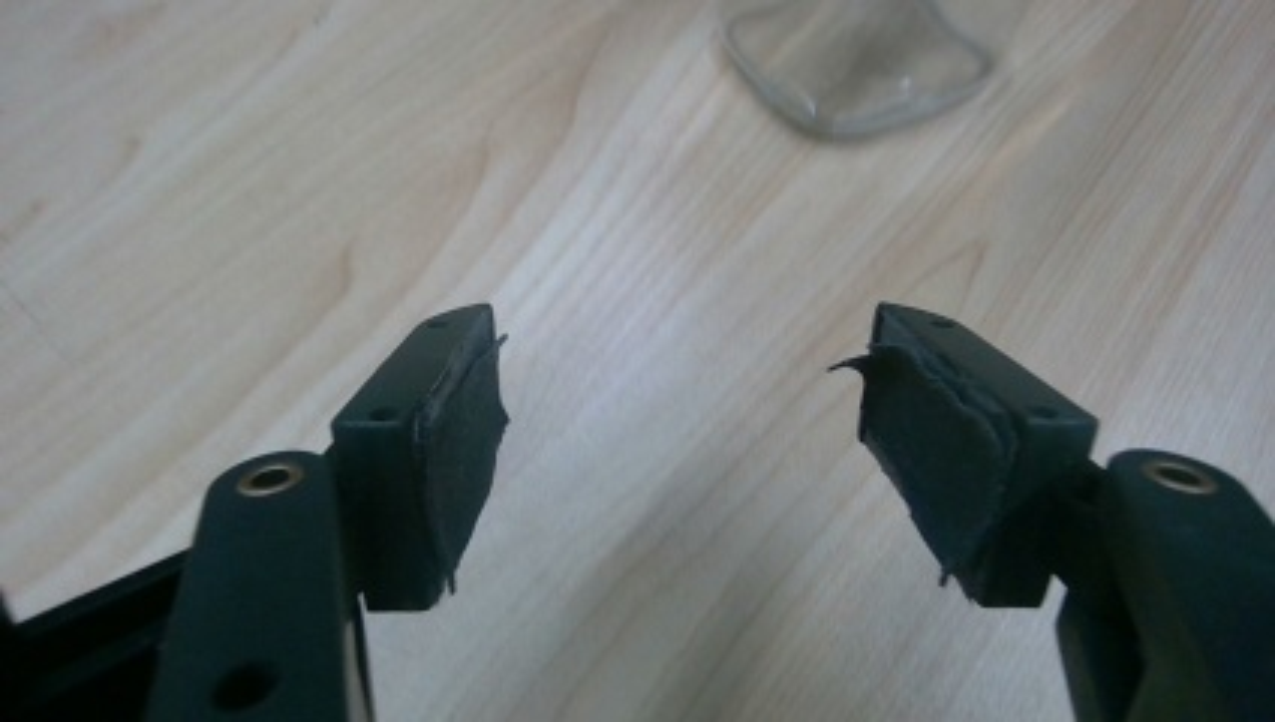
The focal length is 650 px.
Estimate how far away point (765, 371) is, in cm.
15.1
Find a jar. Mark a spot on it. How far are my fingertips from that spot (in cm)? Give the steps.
Where the fingertips would meet: at (696, 398), depth ≈ 11.2 cm
Jar: at (858, 58), depth ≈ 19.7 cm
Forward = object depth - fingertip depth = 19.7 - 11.2 = 8.5 cm
Right of the fingertips ≈ 5.8 cm
Down from the fingertips ≈ -9.8 cm
Distance = √(forward² + right² + down²) = √(8.5² + 5.8² + (-9.8)²) = 14.2 cm
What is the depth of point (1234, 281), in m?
0.153
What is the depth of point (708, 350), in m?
0.155
